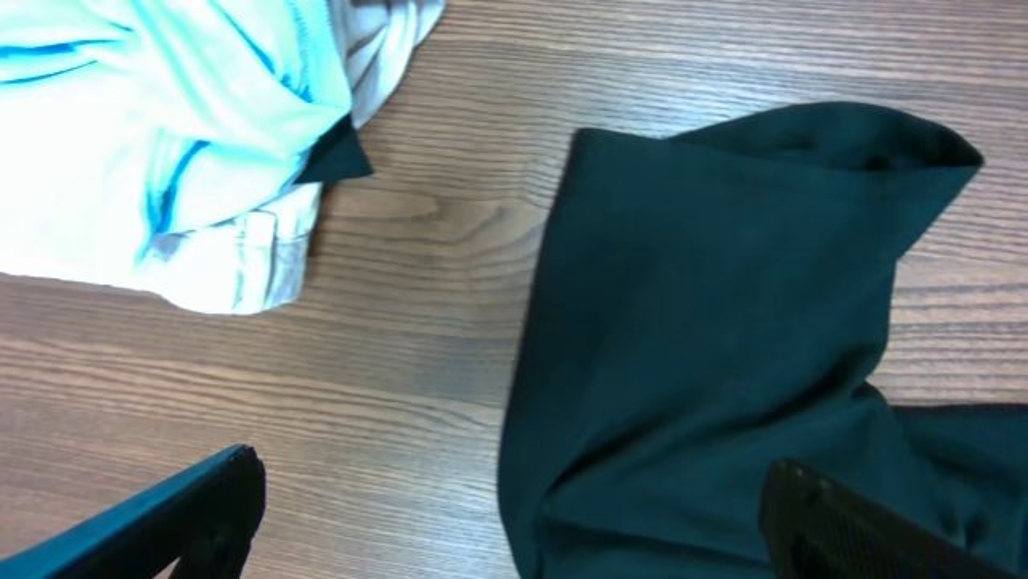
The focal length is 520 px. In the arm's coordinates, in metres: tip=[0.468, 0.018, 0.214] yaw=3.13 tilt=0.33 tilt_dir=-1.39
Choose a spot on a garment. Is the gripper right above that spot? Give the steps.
Garment: at (733, 227)
Spot straight below the gripper: (538, 299)
Error right in the picture ≈ 0.109 m
Error up in the picture ≈ 0.044 m
Picture right, in the arm's axes = (cos(yaw), sin(yaw)) = (cos(3.13), sin(3.13)) = (-1.000, 0.012)
Picture up, in the arm's axes = (-sin(yaw), cos(yaw)) = (-0.012, -1.000)
Move = error right × picture right + error up × picture up = 0.109 × (-1.000, 0.012) + 0.044 × (-0.012, -1.000) = (-0.110, -0.043) m
New position = tip + move = (0.468, 0.018) + (-0.110, -0.043) = (0.358, -0.025) m
Distance to move = √((-0.110)² + (-0.043)²) = 0.118 m
Lined up (within 0.02 m)? 0.118 ≥ 0.02, so no
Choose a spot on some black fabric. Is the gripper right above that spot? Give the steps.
Black fabric: at (338, 161)
Spot straight below the gripper: (538, 299)
Error right in the picture ≈ -0.093 m
Error up in the picture ≈ 0.073 m
Picture right, in the arm's axes = (cos(yaw), sin(yaw)) = (cos(3.13), sin(3.13)) = (-1.000, 0.012)
Picture up, in the arm's axes = (-sin(yaw), cos(yaw)) = (-0.012, -1.000)
Move = error right × picture right + error up × picture up = -0.093 × (-1.000, 0.012) + 0.073 × (-0.012, -1.000) = (0.092, -0.074) m
New position = tip + move = (0.468, 0.018) + (0.092, -0.074) = (0.560, -0.056) m
Distance to move = √(0.092² + (-0.074)²) = 0.118 m
Lined up (within 0.02 m)? 0.118 ≥ 0.02, so no
